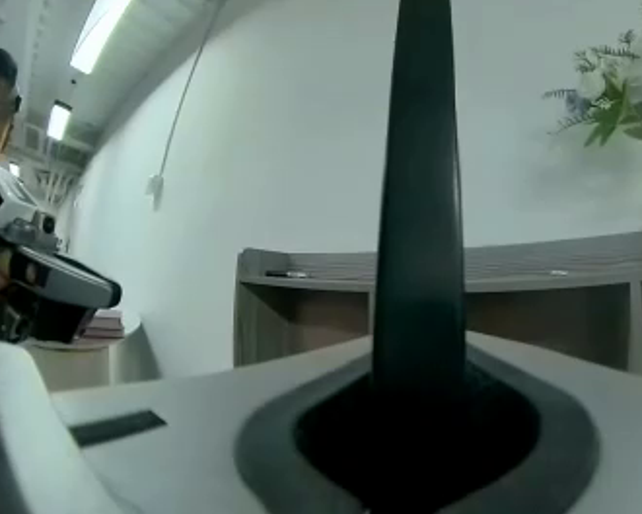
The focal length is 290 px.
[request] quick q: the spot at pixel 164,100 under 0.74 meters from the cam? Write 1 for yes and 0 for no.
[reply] 0
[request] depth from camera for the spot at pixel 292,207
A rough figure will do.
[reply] 72 centimeters
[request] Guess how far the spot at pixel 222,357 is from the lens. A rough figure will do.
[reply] 87 centimeters
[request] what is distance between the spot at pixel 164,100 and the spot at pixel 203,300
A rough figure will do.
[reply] 146 centimeters
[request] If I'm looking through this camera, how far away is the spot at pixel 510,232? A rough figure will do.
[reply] 38 centimeters
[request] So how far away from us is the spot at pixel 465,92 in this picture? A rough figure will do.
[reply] 44 centimeters
